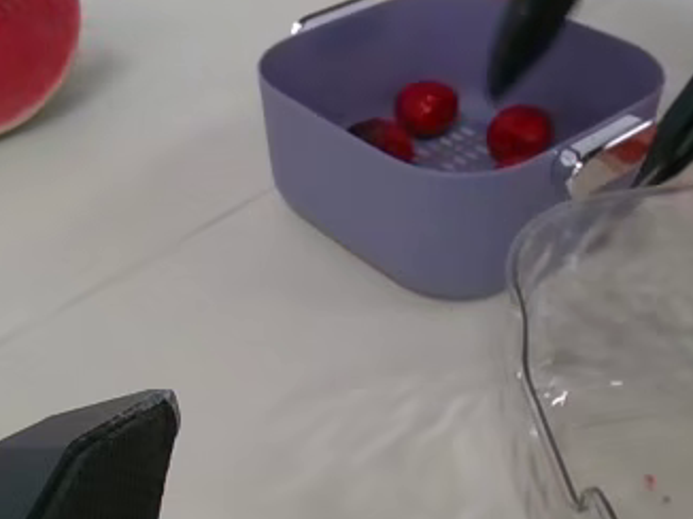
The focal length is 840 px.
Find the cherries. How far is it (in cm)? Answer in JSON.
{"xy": [426, 109], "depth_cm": 41.3}
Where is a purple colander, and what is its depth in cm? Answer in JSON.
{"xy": [409, 207], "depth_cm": 31.2}
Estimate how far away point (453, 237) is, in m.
0.31
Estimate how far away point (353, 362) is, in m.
0.31
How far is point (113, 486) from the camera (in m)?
0.08
